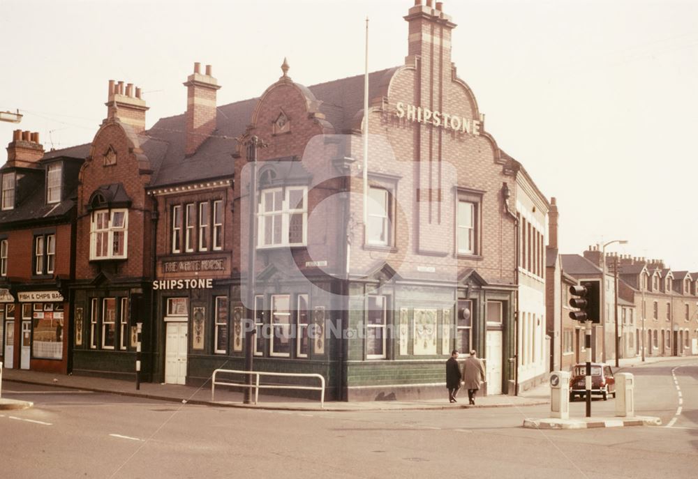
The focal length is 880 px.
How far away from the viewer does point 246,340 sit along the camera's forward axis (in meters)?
24.7

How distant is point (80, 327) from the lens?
3631cm

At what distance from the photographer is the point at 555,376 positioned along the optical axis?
19703mm

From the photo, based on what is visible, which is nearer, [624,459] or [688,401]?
[624,459]

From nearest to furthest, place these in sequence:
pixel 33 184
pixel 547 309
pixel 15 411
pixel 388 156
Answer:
pixel 15 411
pixel 388 156
pixel 33 184
pixel 547 309

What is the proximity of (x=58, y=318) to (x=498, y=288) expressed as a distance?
1917 cm

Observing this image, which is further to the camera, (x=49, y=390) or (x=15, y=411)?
(x=49, y=390)

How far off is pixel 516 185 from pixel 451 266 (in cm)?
561

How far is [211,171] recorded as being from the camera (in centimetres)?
3188

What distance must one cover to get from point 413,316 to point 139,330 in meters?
9.15

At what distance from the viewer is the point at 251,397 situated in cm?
2647

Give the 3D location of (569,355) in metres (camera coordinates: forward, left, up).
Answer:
(56.00, -14.12, -7.45)

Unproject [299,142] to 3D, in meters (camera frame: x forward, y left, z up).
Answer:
(27.64, 1.55, 3.06)

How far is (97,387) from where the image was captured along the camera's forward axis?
29.7 metres

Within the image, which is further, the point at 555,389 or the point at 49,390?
the point at 49,390

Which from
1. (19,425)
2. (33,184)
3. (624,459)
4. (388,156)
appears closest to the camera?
(624,459)

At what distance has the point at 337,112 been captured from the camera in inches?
1127

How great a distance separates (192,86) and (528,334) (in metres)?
17.2

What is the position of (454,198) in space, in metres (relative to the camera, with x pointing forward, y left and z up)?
(29.48, -3.56, 1.39)

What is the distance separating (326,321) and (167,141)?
14.4m

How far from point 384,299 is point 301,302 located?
2582 mm

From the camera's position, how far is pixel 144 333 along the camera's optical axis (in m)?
33.2

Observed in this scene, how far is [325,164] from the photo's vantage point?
2683cm
